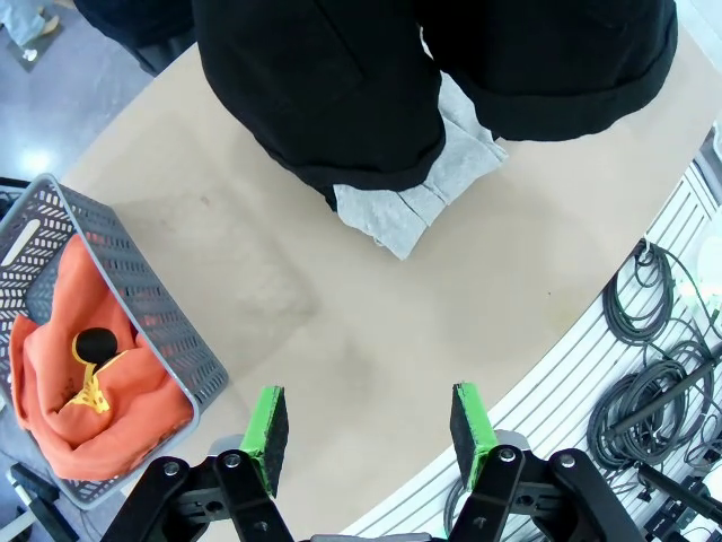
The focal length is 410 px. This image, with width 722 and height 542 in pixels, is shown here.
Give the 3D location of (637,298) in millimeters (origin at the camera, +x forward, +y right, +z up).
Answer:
(595, 487, -45)

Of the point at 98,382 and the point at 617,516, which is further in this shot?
the point at 98,382

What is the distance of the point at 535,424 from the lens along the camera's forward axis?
596mm

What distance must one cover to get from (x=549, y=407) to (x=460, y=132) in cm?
46.5

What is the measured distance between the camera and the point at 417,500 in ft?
1.933

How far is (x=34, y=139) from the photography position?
4.301 ft

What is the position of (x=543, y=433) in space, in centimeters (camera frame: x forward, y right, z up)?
(59.7, 30.7, -26.7)

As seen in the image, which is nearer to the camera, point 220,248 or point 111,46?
point 220,248

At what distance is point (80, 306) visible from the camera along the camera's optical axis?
341mm

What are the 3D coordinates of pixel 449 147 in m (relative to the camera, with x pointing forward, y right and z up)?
(0.405, 0.094, 0.131)

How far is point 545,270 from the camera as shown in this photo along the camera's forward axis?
454 mm

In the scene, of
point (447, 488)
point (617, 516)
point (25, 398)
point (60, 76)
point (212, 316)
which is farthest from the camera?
point (60, 76)

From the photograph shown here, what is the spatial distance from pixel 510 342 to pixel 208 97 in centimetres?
47.2

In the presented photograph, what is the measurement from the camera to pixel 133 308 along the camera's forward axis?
0.337 metres

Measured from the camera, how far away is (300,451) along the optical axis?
0.446 metres

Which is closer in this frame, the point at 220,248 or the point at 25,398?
the point at 25,398

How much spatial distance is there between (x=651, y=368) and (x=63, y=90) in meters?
2.179

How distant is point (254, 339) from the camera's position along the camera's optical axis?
447 millimetres

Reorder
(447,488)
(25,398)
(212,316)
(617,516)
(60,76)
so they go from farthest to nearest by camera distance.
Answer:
(60,76), (447,488), (212,316), (25,398), (617,516)

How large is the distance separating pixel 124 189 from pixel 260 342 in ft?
0.853

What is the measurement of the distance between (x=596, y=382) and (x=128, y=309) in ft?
2.262

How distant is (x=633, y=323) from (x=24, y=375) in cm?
86.8

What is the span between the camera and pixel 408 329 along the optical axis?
1.477ft
